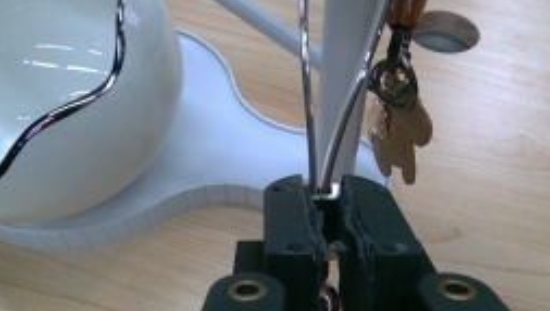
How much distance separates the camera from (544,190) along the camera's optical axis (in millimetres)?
243

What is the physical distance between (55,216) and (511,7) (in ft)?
1.104

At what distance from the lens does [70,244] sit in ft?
0.744

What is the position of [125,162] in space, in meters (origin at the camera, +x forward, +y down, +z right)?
(0.191, 0.003, -0.060)

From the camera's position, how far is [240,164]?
0.245 metres

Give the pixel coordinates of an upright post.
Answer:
[357, 42]

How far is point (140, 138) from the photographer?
192mm

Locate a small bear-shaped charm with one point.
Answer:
(401, 127)

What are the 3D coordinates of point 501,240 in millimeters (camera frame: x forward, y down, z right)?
(225, 41, 110)

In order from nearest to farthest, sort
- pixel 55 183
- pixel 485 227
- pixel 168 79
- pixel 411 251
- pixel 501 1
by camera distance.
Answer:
pixel 411 251, pixel 55 183, pixel 168 79, pixel 485 227, pixel 501 1

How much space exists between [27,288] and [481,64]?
29.4cm

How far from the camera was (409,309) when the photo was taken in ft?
0.244

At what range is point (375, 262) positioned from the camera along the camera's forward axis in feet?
0.250

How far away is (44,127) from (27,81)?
0.361 ft

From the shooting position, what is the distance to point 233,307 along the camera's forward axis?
6.7cm

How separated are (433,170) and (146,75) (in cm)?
15.7

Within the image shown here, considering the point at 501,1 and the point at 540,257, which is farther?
the point at 501,1

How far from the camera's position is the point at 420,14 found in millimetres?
159
